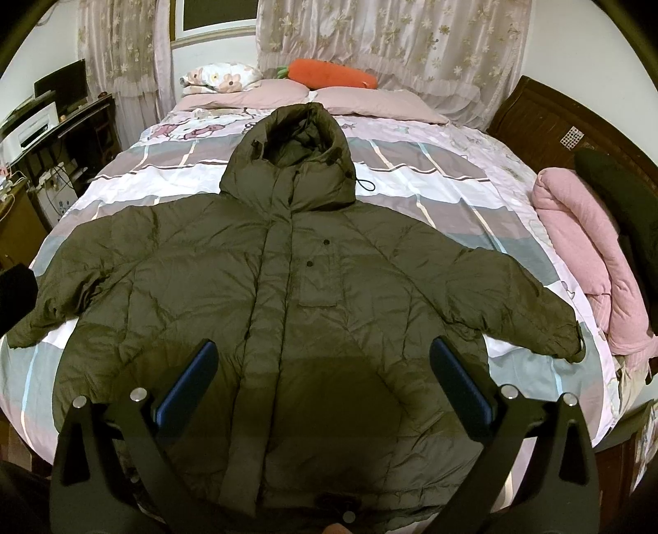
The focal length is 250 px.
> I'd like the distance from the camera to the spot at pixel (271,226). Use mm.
398 mm
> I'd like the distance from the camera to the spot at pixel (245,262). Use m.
0.353 m
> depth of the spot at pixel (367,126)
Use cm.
85.2 cm
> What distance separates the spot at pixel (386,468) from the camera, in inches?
7.2 in
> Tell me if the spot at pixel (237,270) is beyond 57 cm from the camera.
nope
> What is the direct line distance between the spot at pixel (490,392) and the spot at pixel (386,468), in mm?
195 mm
